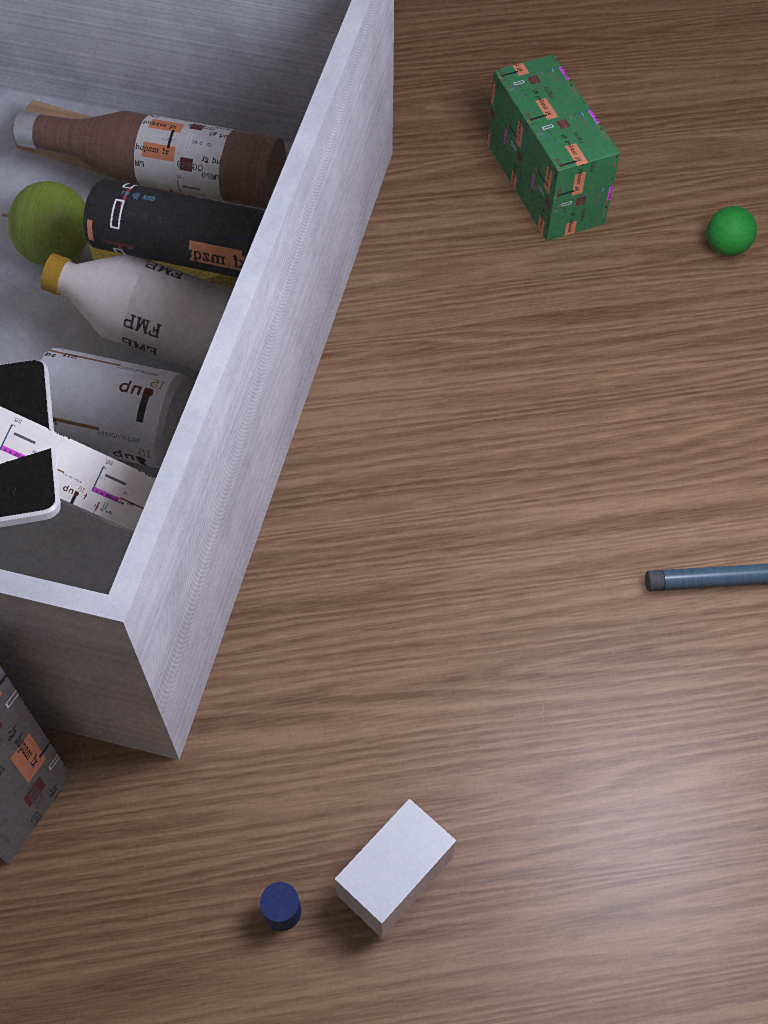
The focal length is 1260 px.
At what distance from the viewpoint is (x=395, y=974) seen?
79.4 cm

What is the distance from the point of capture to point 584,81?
1.208m

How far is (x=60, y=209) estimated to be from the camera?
1032 millimetres

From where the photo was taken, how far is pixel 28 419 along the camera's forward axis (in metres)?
0.781

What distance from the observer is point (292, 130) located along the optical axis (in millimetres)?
1148

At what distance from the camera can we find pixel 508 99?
1.082 meters

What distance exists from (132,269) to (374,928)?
513mm

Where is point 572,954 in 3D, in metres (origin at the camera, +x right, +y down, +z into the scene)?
(0.120, 0.281, 0.800)

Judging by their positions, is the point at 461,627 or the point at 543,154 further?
the point at 543,154

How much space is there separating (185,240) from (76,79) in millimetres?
328

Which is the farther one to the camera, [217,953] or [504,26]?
[504,26]

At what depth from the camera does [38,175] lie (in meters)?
1.139

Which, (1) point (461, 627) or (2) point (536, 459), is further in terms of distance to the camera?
(2) point (536, 459)

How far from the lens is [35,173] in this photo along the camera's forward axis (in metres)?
1.140

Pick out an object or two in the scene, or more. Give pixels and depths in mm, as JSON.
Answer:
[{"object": "cylinder", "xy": [280, 906], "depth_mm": 788}, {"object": "box", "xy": [551, 147], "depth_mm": 1044}]

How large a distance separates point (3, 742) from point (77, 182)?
0.588m

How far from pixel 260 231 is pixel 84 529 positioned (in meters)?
0.280

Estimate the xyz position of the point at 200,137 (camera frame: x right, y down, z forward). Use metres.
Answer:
(-0.153, -0.312, 1.047)
